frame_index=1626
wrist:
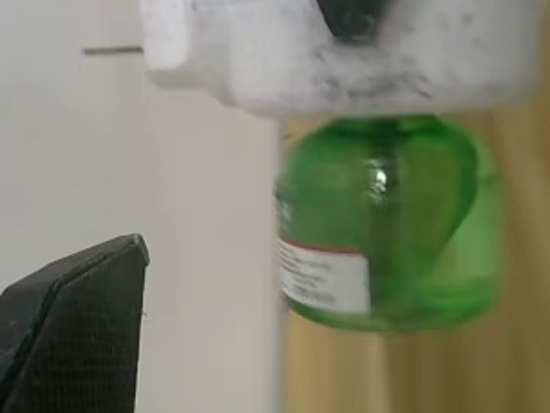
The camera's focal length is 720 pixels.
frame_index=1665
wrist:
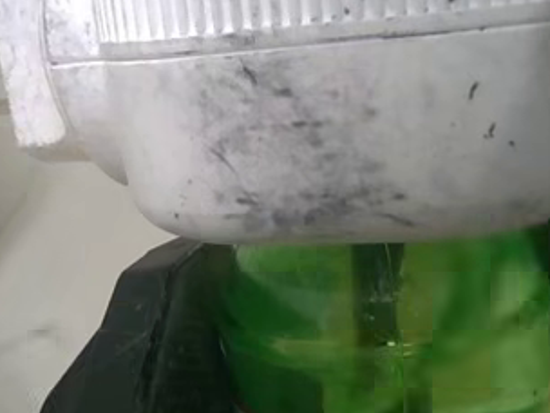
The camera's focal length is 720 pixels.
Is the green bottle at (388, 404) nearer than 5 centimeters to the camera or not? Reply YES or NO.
NO
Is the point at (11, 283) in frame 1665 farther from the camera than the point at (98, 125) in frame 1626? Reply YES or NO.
NO
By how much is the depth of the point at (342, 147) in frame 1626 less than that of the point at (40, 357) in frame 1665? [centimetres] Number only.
8.6
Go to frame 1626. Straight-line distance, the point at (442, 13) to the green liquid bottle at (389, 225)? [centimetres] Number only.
3.4
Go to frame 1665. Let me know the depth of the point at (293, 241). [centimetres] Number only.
6.3
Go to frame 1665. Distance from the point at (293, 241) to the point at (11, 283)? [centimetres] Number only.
14.3
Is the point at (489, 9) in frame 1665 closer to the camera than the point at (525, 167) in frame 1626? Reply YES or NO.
YES
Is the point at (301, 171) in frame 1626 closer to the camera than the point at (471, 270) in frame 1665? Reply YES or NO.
NO
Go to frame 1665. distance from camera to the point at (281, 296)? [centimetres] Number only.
7.8
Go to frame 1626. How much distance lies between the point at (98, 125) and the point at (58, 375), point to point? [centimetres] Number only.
21.6
